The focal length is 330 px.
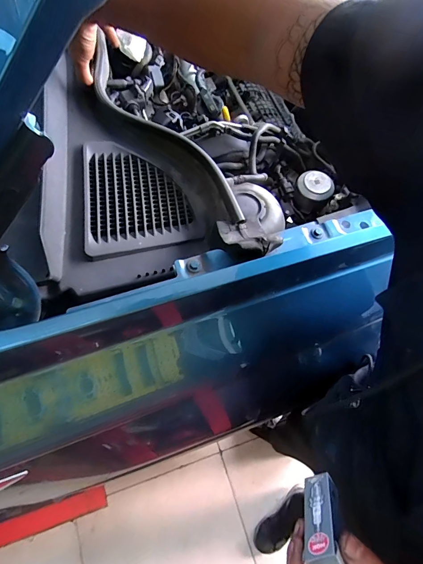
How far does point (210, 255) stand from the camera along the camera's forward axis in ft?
1.366

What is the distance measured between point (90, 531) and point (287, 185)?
140.7 cm

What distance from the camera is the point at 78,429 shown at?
0.484 meters

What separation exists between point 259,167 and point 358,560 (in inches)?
29.40

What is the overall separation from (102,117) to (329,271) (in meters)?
0.407

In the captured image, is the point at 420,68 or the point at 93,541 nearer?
the point at 420,68

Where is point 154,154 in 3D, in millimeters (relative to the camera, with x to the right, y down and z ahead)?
(-89, -198, 511)

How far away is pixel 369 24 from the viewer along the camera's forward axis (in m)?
0.247

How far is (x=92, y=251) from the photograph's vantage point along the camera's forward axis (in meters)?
0.423

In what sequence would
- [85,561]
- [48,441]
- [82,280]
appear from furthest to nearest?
[85,561]
[48,441]
[82,280]

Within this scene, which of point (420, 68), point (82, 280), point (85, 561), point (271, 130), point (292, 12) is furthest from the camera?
point (85, 561)

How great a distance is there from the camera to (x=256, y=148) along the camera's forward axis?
2.503ft

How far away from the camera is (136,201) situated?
0.473 m

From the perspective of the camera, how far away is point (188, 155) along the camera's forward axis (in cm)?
50.0

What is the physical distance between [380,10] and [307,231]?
25.5 centimetres

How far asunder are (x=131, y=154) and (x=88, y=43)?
0.493 ft

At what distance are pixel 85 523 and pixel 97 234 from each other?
1.314 metres

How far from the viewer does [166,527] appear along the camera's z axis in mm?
1274

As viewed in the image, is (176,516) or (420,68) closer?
(420,68)

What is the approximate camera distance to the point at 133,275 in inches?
17.03

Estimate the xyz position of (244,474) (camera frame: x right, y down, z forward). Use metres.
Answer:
(0.131, 0.773, 1.319)

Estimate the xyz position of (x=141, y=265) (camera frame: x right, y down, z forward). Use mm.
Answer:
(-93, -22, 439)

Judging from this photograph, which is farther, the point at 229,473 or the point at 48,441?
the point at 229,473
